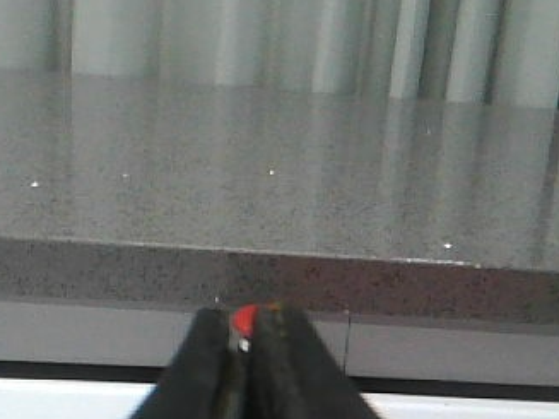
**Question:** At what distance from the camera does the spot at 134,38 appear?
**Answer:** Roughly 110.7 cm

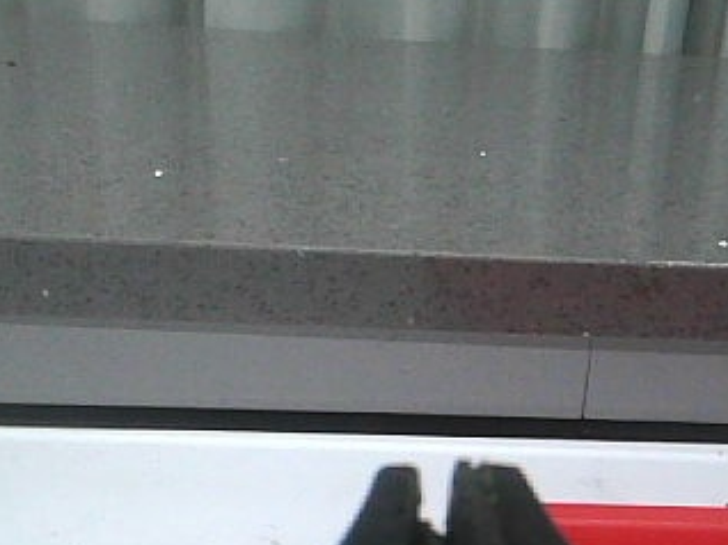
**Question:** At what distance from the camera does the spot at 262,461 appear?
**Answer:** Roughly 52.8 cm

